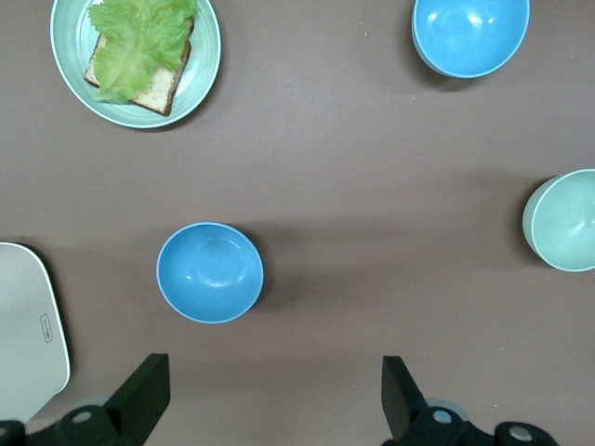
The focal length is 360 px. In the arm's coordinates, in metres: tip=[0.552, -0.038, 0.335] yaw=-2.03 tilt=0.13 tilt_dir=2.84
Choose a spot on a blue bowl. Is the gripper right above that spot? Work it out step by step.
Blue bowl: pixel (209, 265)
Where the gripper would land: (287, 219)
Offset right in the image ≈ -0.109 m
Offset up in the image ≈ -0.059 m
Image right, in the arm's axes = (cos(yaw), sin(yaw)) = (cos(-2.03), sin(-2.03)) = (-0.443, -0.896)
Image up, in the arm's axes = (-sin(yaw), cos(yaw)) = (0.896, -0.443)
Move = offset right · image right + offset up · image up = -0.109 · (-0.443, -0.896) + (-0.059) · (0.896, -0.443) = (-0.005, 0.124) m
New position = tip + move = (0.552, -0.038) + (-0.005, 0.124) = (0.547, 0.086) m
Distance to move = √((-0.005)² + 0.124²) = 0.124 m
Lined up (within 0.02 m)? 0.124 ≥ 0.02, so no
